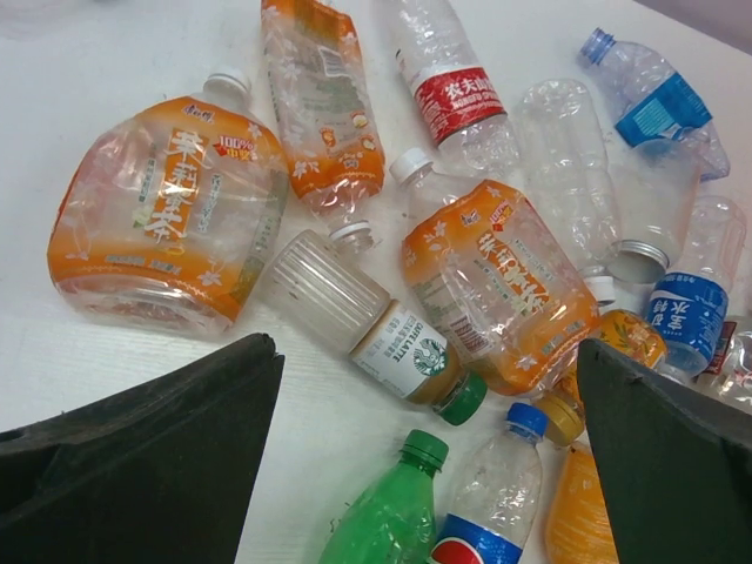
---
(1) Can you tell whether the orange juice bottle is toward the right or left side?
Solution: right
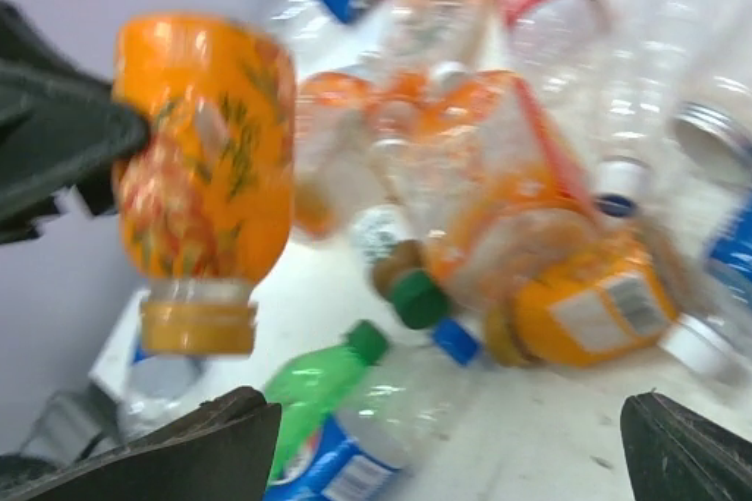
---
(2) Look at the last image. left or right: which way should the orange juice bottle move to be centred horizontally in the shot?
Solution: left
